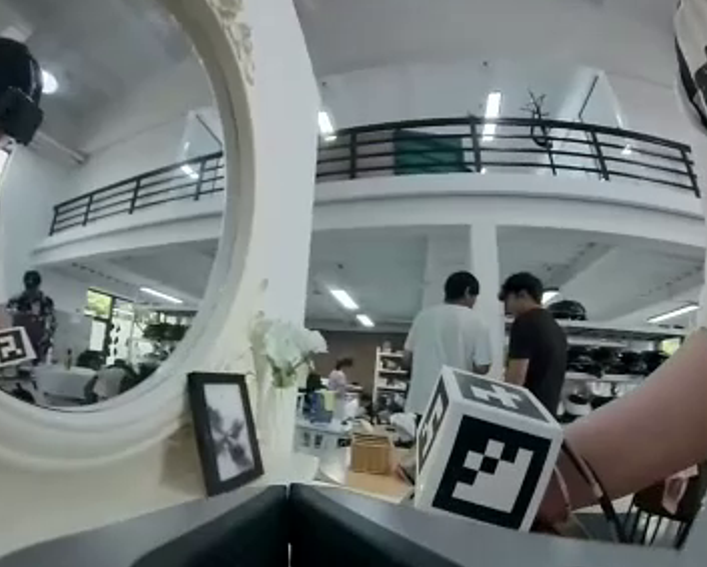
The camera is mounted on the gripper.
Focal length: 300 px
- the point at [207, 411] z-depth: 326 mm.
- the point at [419, 111] vs the point at [389, 517] farther: The point at [419, 111].
- camera depth of the point at [419, 179]: 2794 mm.
- the point at [233, 109] camera distance: 509 mm.
